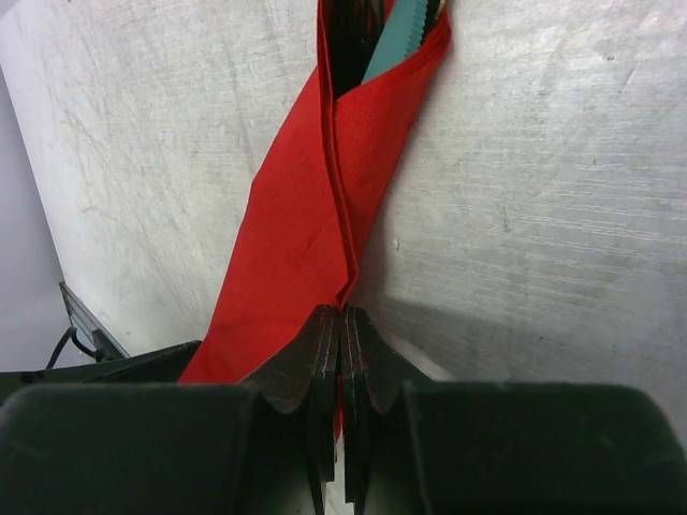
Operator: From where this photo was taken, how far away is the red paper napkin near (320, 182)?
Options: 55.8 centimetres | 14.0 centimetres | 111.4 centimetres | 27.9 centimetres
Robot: 14.0 centimetres
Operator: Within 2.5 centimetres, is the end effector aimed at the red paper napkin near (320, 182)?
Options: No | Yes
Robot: No
